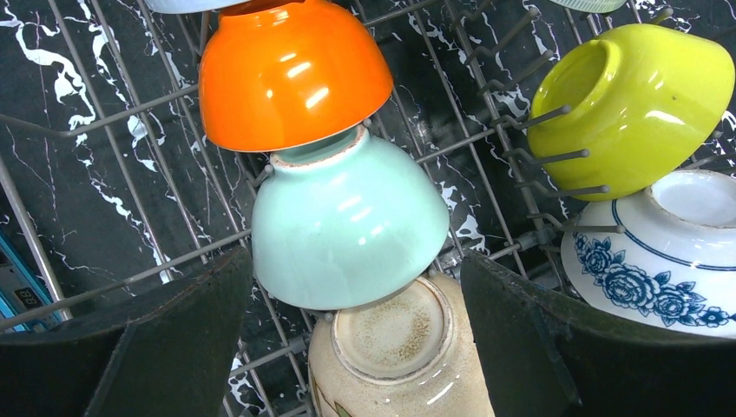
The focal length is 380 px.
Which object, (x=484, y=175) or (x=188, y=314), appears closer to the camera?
(x=188, y=314)

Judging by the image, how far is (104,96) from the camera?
28.7 centimetres

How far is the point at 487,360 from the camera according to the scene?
0.119 metres

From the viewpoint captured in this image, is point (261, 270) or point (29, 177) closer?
point (261, 270)

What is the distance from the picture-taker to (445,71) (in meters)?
0.320

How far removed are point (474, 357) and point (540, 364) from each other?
0.097 meters

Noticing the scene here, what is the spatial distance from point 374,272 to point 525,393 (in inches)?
3.83

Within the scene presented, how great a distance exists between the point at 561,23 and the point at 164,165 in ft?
1.169

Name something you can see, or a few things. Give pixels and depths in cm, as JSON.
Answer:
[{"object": "peach-tan bowl", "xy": [400, 348], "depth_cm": 17.2}, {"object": "mint green bowl", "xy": [347, 218], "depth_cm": 18.0}]

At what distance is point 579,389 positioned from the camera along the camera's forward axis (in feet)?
0.227

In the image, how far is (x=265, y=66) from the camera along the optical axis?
177 mm

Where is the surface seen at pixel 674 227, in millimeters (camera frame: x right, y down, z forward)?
(158, 8, 186)

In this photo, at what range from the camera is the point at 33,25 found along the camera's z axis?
282 millimetres

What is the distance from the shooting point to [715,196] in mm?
189

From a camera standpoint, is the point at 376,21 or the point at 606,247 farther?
the point at 376,21

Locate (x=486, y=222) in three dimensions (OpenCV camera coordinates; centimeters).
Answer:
(10.8, 0.9, 32.2)

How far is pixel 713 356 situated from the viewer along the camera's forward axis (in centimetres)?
4.4

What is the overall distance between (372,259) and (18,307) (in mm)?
252
